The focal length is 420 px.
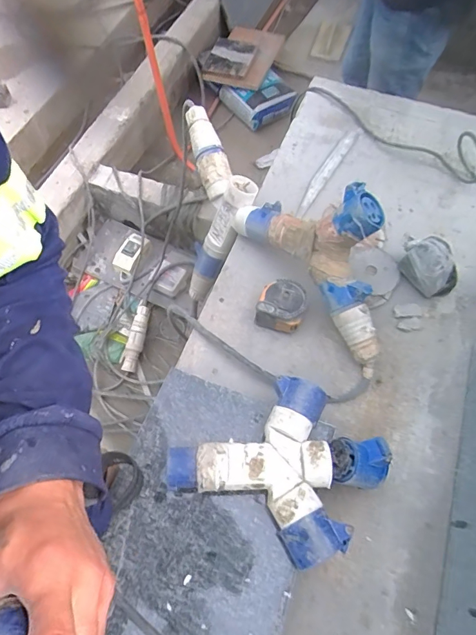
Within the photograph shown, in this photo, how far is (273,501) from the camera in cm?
42.9

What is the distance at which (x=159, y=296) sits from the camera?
136.5 centimetres

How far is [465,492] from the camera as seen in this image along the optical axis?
1.556 feet

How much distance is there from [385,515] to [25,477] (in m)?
0.40

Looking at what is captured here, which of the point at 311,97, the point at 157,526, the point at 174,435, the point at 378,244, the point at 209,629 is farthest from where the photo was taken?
the point at 311,97

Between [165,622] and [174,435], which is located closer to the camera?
[165,622]

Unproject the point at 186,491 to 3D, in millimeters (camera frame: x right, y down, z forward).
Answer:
(-58, 198, 477)

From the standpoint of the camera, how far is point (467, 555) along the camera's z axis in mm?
433

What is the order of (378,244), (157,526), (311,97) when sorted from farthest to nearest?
(311,97) → (378,244) → (157,526)

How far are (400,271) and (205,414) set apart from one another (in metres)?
0.35

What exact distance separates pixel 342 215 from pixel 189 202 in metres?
0.93

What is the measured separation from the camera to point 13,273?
0.33 m

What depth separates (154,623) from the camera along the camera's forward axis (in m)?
0.41

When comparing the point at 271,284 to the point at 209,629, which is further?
the point at 271,284

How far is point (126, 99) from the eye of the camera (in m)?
1.57

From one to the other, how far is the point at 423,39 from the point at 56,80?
73.07 inches

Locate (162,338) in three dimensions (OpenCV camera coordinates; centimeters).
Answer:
(-24.5, 6.8, 136.5)

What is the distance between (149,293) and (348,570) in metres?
1.06

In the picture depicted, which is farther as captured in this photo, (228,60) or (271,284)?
(228,60)

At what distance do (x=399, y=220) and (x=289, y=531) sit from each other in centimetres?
50.7

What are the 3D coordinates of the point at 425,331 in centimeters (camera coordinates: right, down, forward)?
(26.5, 2.0, 59.3)

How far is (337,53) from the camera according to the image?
5.356 ft

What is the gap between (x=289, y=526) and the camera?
1.358 ft
